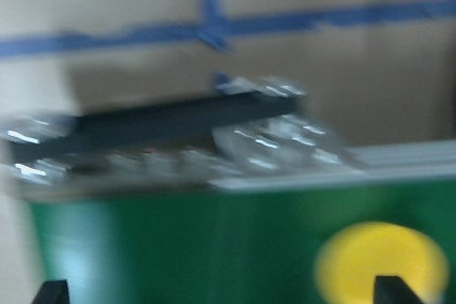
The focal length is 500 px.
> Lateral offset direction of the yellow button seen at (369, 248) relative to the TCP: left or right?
Confirmed: right.
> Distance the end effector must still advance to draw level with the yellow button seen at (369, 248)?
It's 0.029 metres.
